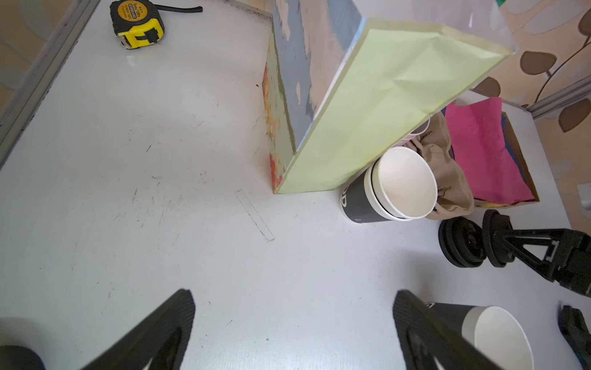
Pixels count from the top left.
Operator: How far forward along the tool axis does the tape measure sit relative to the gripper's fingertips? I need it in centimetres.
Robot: The axial distance from the jaws to the tape measure is 33.2 centimeters.
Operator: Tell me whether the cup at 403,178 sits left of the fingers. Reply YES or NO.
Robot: NO
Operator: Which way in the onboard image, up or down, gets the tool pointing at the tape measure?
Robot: For the fingers to point right at the tape measure, the wrist-cam view says move up.
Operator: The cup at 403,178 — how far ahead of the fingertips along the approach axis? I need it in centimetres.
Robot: The forward offset of the cup at 403,178 from the gripper's fingertips along the tool axis is 17.9 centimeters.
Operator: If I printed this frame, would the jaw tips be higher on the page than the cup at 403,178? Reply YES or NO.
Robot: NO.
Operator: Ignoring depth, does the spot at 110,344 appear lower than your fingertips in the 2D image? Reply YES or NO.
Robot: YES.
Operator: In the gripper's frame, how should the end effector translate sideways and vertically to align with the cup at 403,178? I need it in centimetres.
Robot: To center the cup at 403,178 on the tool axis, the gripper moves 14.0 centimeters to the right and 2.5 centimeters down.
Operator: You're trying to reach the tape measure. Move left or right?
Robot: Measured against the claw, the tape measure lies left.
